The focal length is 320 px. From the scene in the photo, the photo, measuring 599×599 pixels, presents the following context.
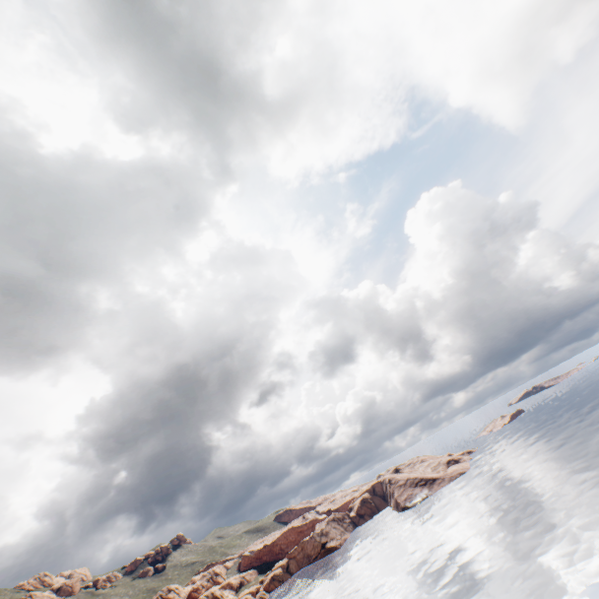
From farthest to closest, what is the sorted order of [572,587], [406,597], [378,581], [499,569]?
[378,581]
[406,597]
[499,569]
[572,587]

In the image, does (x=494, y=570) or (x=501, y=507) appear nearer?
(x=494, y=570)

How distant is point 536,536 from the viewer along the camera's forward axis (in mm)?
48327

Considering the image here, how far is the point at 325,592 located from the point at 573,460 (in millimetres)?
64282

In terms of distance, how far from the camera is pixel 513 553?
47.3 m

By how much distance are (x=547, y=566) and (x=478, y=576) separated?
1058 cm

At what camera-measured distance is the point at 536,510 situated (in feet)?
185

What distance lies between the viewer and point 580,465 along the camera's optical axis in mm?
64551

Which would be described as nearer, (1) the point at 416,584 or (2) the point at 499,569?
(2) the point at 499,569

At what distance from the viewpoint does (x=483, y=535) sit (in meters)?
58.5

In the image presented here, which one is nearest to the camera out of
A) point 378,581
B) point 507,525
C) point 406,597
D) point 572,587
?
point 572,587

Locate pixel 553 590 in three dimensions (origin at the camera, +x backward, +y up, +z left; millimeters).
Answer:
(-35699, -32827, -28544)

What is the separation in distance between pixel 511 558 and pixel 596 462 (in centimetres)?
3133

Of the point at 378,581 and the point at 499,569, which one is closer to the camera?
the point at 499,569

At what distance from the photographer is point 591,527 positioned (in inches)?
1692

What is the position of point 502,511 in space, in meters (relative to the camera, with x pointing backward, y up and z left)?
(-63.75, -42.77, -40.87)

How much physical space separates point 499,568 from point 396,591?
2045 centimetres

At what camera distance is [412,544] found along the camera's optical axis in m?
74.3

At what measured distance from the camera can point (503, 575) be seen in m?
43.3

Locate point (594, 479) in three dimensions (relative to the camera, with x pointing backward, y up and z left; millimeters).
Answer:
(-55698, -31466, -51518)

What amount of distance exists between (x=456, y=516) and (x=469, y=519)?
730 centimetres

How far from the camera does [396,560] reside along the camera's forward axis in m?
70.2

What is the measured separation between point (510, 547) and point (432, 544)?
23202 millimetres
